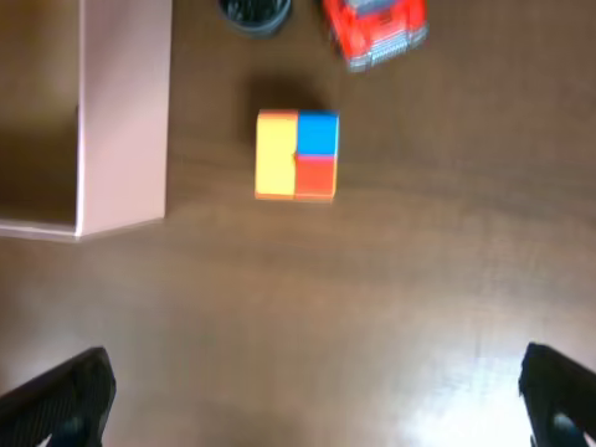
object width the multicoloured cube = 5 centimetres
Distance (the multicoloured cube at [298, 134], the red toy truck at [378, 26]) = 8 centimetres
